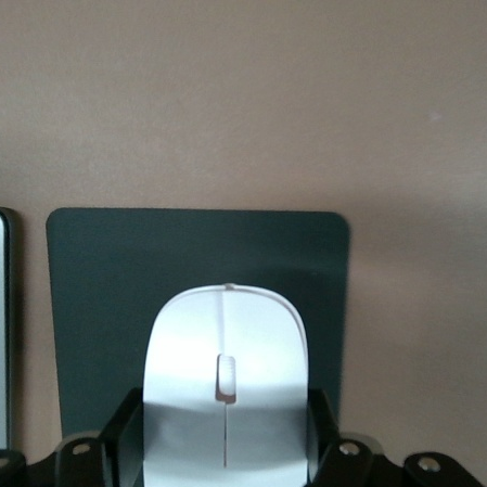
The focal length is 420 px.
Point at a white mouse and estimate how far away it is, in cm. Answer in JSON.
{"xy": [226, 358], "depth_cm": 13.9}
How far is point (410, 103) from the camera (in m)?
0.209
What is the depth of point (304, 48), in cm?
20.7
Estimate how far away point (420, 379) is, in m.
0.235
